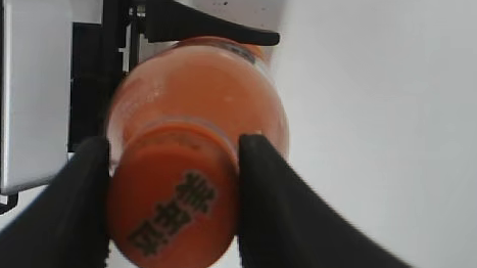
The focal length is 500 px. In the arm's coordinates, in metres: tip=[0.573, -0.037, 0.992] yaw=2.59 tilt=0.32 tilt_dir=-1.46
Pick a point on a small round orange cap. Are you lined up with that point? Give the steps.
Small round orange cap: pixel (174, 213)
Spot straight below the gripper: (176, 172)
Error right in the image ≈ 0.003 m
Error up in the image ≈ -0.002 m
Image right, in the arm's axes = (cos(yaw), sin(yaw)) = (cos(2.59), sin(2.59)) = (-0.852, 0.524)
Image up, in the arm's axes = (-sin(yaw), cos(yaw)) = (-0.524, -0.852)
Move = error right × image right + error up × image up = 0.003 × (-0.852, 0.524) + (-0.002) × (-0.524, -0.852) = (-0.002, 0.003) m
Goal = tip + move = (0.573, -0.037) + (-0.002, 0.003) = (0.571, -0.034) m
Length of the move = √((-0.002)² + 0.003²) = 0.004 m
Lined up (within 0.02 m)? 0.004 < 0.02, so yes
